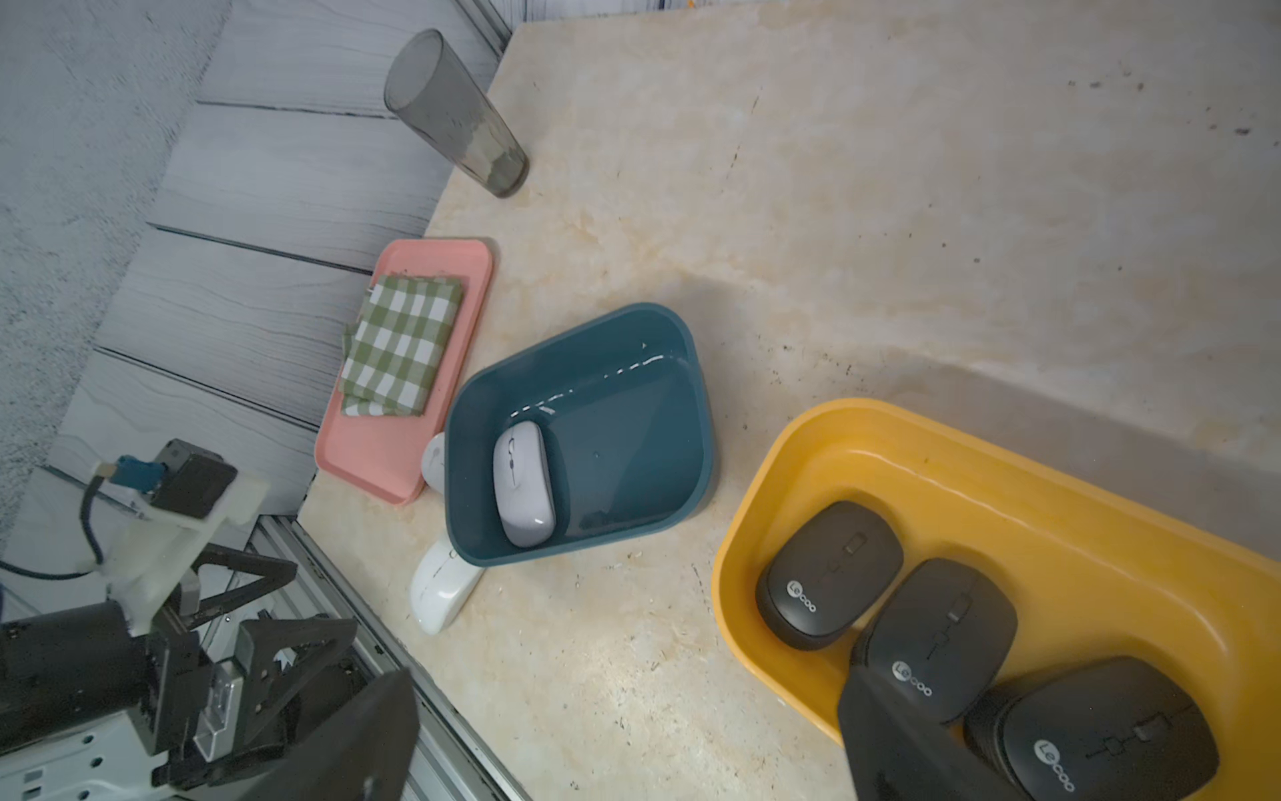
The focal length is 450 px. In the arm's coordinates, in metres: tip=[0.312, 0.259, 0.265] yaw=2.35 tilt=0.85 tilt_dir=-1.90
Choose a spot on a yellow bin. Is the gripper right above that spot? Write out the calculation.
Yellow bin: at (1114, 579)
Going straight down, the gripper lands at: (792, 597)
Gap right in the image ≈ 0.163 m
Gap up in the image ≈ 0.014 m
Image right, in the arm's axes = (cos(yaw), sin(yaw)) = (cos(2.35), sin(2.35)) = (-0.703, 0.711)
Image up, in the arm's axes = (-sin(yaw), cos(yaw)) = (-0.711, -0.703)
Move = gap right × image right + gap up × image up = 0.163 × (-0.703, 0.711) + 0.014 × (-0.711, -0.703) = (-0.125, 0.106) m
Goal = tip + move = (0.312, 0.259) + (-0.125, 0.106) = (0.187, 0.365) m
Length of the move = √((-0.125)² + 0.106²) = 0.164 m
Lined up (within 0.02 m)? 0.164 ≥ 0.02, so no
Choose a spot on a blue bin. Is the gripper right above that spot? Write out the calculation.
Blue bin: at (607, 385)
Going straight down, the gripper lands at: (792, 597)
Gap right in the image ≈ -0.153 m
Gap up in the image ≈ 0.162 m
Image right, in the arm's axes = (cos(yaw), sin(yaw)) = (cos(2.35), sin(2.35)) = (-0.703, 0.711)
Image up, in the arm's axes = (-sin(yaw), cos(yaw)) = (-0.711, -0.703)
Move = gap right × image right + gap up × image up = -0.153 × (-0.703, 0.711) + 0.162 × (-0.711, -0.703) = (-0.008, -0.223) m
Goal = tip + move = (0.312, 0.259) + (-0.008, -0.223) = (0.304, 0.036) m
Length of the move = √((-0.008)² + (-0.223)²) = 0.223 m
Lined up (within 0.02 m)? 0.223 ≥ 0.02, so no
